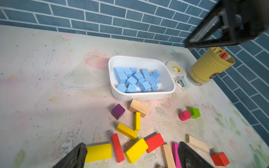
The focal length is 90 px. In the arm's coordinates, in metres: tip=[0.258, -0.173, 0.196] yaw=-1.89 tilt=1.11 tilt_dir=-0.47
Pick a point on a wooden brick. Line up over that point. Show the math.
Wooden brick: pixel (138, 108)
Going straight down, the gripper lands at: (110, 154)
Error right in the image ≈ 0.073 m
Error up in the image ≈ 0.117 m
Image right, in the arm's axes = (cos(yaw), sin(yaw)) = (cos(-1.89), sin(-1.89)) = (-0.314, -0.949)
Image up, in the arm's axes = (-sin(yaw), cos(yaw)) = (0.949, -0.314)
Move = error right × image right + error up × image up = 0.073 × (-0.314, -0.949) + 0.117 × (0.949, -0.314) = (0.088, -0.106) m
Target = tip + move = (0.258, -0.173) + (0.088, -0.106) = (0.346, -0.279) m
Length of the move = √(0.088² + (-0.106)²) = 0.138 m
Lined up before moving (within 0.02 m)? 0.138 ≥ 0.02, so no
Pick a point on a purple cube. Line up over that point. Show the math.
Purple cube: pixel (118, 111)
Going straight down, the gripper lands at: (110, 154)
Error right in the image ≈ 0.010 m
Error up in the image ≈ 0.098 m
Image right, in the arm's axes = (cos(yaw), sin(yaw)) = (cos(-1.89), sin(-1.89)) = (-0.314, -0.949)
Image up, in the arm's axes = (-sin(yaw), cos(yaw)) = (0.949, -0.314)
Move = error right × image right + error up × image up = 0.010 × (-0.314, -0.949) + 0.098 × (0.949, -0.314) = (0.090, -0.040) m
Target = tip + move = (0.258, -0.173) + (0.090, -0.040) = (0.348, -0.213) m
Length of the move = √(0.090² + (-0.040)²) = 0.098 m
Lined up before moving (within 0.02 m)? 0.098 ≥ 0.02, so no
